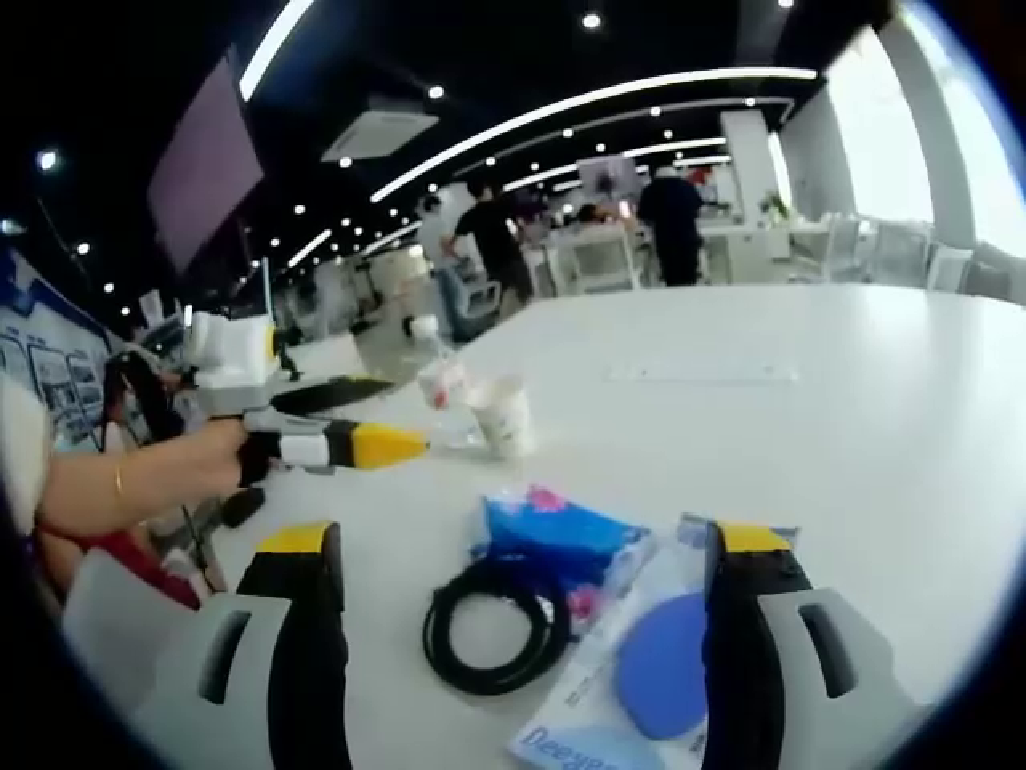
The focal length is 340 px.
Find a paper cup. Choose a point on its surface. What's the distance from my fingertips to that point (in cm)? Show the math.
Where the fingertips would meet: pixel (547, 517), depth ≈ 12.8 cm
Paper cup: pixel (497, 401), depth ≈ 39.8 cm
Ahead = object depth - fingertip depth = 39.8 - 12.8 = 27.0 cm
Right of the fingertips ≈ -3.7 cm
Down from the fingertips ≈ -2.8 cm
Straight-line distance = √(ahead² + right² + down²) = √(27.0² + (-3.7)² + (-2.8)²) = 27.4 cm
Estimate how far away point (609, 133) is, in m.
4.420
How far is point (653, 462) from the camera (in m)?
0.321
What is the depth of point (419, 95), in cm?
231.5
